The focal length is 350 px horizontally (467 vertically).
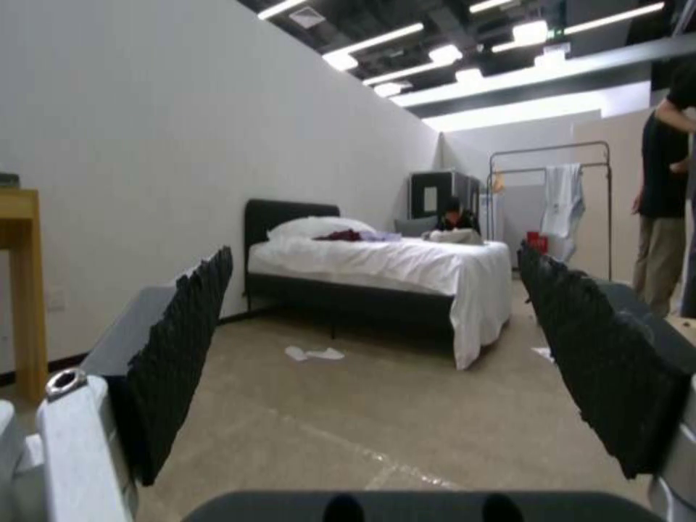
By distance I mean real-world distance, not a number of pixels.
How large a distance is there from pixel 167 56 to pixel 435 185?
13.236 ft

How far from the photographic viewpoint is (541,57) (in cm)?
744.0

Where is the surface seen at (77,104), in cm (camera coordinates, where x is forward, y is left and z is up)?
(214.3, 165.5, 70.7)

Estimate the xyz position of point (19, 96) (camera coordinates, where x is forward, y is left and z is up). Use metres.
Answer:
(1.935, 1.806, 0.667)

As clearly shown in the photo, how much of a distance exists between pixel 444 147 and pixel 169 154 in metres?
5.488

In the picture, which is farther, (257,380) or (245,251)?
(245,251)

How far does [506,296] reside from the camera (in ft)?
9.496

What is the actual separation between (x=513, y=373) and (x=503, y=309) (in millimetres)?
790

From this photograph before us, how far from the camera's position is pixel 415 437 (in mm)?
1414

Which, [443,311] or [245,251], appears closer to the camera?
[443,311]

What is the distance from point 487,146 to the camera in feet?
21.176

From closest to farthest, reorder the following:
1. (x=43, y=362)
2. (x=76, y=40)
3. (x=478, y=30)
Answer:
(x=43, y=362) → (x=76, y=40) → (x=478, y=30)

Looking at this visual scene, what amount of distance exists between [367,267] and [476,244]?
91.7 cm

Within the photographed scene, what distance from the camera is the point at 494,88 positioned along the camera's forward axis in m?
7.775

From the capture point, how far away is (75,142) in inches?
84.11

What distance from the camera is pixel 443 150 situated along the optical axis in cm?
694.1

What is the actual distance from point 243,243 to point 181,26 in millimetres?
1360

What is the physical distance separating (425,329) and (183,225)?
188.9 centimetres

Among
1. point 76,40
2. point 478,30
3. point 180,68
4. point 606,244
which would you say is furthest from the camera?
point 478,30

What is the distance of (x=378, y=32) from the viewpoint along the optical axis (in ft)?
23.423

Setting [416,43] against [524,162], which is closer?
[524,162]

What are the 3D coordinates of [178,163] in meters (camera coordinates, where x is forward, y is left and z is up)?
(2.661, 1.288, 0.544)

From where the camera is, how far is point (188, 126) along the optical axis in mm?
2729
